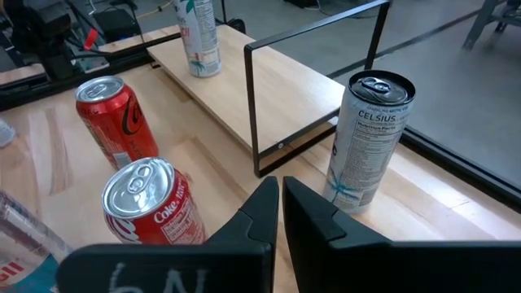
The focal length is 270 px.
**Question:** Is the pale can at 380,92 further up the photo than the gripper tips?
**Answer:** Yes

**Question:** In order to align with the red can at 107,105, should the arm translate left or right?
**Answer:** left

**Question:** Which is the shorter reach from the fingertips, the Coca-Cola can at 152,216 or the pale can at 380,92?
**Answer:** Coca-Cola can

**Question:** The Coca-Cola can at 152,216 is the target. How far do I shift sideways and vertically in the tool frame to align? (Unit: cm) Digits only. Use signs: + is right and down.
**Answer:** [-8.5, 5.6]

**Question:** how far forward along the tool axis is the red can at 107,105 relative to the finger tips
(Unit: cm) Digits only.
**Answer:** 19.2

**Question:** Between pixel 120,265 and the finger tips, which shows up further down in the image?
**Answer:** Pixel 120,265

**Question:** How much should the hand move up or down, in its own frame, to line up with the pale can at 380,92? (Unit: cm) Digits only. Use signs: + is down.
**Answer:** -2.0

